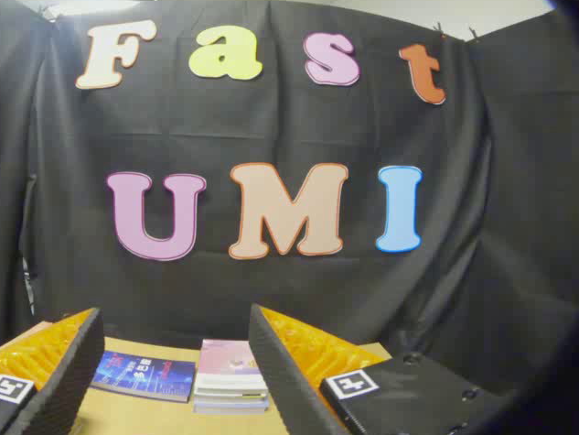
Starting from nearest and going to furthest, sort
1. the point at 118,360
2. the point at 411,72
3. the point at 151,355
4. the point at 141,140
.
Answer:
the point at 118,360 < the point at 151,355 < the point at 141,140 < the point at 411,72

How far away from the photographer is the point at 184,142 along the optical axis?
846mm

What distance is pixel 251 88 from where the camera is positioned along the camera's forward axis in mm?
877

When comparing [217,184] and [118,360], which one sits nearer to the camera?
[118,360]

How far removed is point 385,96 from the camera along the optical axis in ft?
3.15

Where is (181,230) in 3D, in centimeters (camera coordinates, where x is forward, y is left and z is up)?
(86.0, 32.1, -4.7)

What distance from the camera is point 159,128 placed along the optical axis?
0.83m

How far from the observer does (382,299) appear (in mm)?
978

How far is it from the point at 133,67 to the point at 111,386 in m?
1.11

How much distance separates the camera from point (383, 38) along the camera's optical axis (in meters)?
0.96

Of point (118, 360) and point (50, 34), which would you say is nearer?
point (118, 360)

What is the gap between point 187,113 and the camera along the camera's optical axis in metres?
0.84

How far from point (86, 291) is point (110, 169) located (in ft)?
1.61

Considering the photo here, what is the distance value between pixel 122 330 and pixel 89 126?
0.82m

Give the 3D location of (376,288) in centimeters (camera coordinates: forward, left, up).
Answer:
(97.5, -31.1, -26.8)

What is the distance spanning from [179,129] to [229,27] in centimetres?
49.0

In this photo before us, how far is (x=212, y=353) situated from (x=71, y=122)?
37.49 inches

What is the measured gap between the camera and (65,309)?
797mm

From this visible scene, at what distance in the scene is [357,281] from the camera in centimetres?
96.4

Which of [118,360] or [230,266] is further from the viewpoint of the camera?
[230,266]

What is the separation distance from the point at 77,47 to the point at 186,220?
889 millimetres

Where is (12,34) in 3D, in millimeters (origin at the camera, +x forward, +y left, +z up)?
(522, 918, 782)

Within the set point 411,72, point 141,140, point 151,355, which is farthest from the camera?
point 411,72
